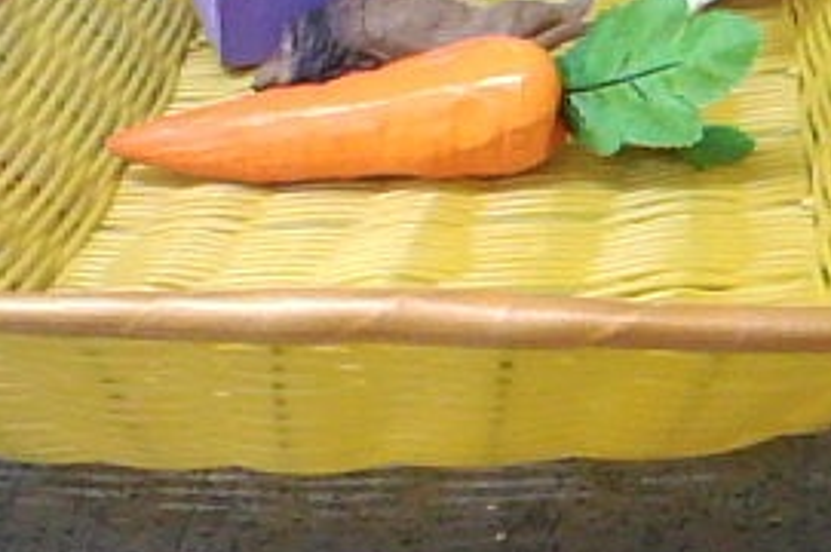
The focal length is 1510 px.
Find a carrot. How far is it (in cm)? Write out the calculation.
Pixel: (467, 108)
Edge pixels: (115, 153), (563, 97)
Span in pixels = √((563 − 115)² + (153 − 97)²) = 451 px
Actual span ≈ 13.9 cm
Depth = focal length × actual span / span in pixels = 1510 × 13.9 / 451 = 46.5 cm
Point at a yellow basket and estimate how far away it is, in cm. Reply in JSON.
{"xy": [446, 354], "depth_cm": 29.0}
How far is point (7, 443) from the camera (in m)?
0.350
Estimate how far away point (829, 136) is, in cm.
44.2
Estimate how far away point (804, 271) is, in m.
0.407
